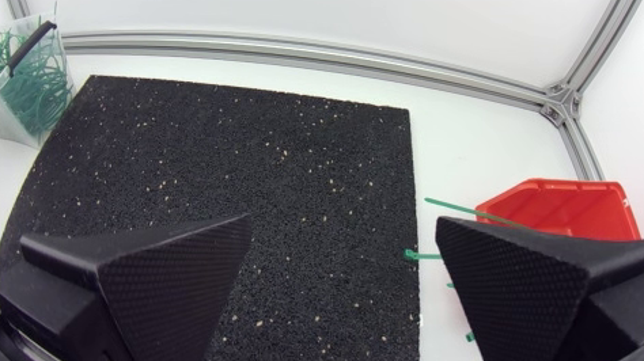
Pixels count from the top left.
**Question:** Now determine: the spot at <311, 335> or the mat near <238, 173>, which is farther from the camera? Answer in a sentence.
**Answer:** Out of the spot at <311, 335> and the mat near <238, 173>, the one further from the camera is the mat near <238, 173>.

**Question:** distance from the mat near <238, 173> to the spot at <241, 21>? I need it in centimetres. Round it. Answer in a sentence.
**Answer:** Measured point to point, the mat near <238, 173> and the spot at <241, 21> are 30 centimetres apart.

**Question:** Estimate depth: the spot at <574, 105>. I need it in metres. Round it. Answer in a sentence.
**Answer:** Relative to the camera, the spot at <574, 105> sits at a depth of 0.47 metres.

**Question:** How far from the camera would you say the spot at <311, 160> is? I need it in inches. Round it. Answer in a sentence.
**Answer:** Relative to the camera, the spot at <311, 160> sits at a depth of 16 inches.

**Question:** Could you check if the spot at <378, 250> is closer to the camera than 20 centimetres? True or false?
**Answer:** False.

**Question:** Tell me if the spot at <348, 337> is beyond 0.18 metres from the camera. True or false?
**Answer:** True.

